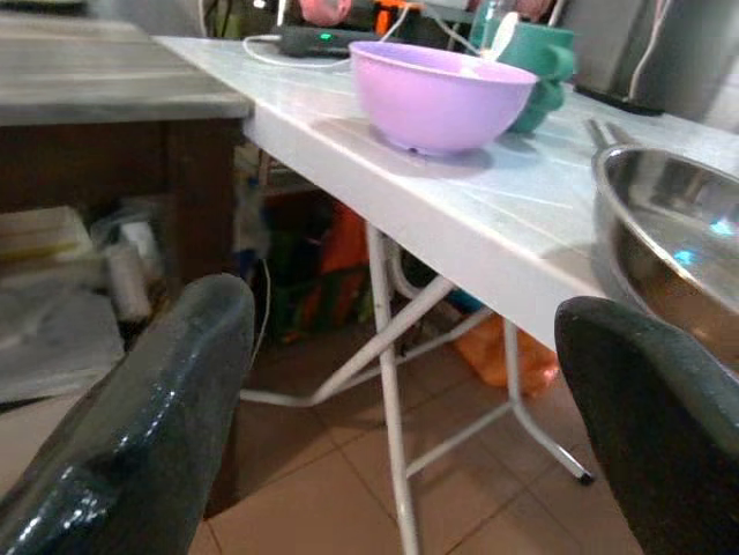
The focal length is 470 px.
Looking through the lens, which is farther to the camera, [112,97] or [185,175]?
[185,175]

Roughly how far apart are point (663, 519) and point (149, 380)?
0.075 metres

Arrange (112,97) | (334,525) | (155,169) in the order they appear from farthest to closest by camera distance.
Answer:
(334,525)
(155,169)
(112,97)

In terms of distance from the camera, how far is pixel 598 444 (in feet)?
0.275

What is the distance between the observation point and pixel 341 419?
1014 mm

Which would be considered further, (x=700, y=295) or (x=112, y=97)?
(x=112, y=97)

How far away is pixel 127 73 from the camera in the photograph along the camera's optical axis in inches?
16.79

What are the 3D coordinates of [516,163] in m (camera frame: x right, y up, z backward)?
(0.114, 0.092, -0.379)

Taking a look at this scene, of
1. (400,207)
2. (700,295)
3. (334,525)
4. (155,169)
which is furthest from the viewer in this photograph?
(334,525)

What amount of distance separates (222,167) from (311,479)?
2.138 feet

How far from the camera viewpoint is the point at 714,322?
0.143 meters

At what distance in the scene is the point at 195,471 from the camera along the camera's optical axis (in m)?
0.071

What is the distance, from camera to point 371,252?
2.312 ft

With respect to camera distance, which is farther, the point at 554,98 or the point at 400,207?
the point at 554,98

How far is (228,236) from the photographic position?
1.674 feet

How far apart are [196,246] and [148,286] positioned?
19.60 inches

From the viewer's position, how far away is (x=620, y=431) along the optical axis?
0.253ft

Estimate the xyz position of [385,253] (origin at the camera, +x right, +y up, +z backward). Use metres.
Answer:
(0.014, 0.035, -0.706)

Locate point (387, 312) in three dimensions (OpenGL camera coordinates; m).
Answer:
(0.018, -0.055, -0.722)

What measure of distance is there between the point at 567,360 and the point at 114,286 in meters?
0.949

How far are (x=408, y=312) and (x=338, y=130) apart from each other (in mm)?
295

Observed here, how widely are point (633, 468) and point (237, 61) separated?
60.2cm

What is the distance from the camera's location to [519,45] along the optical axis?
1.333ft
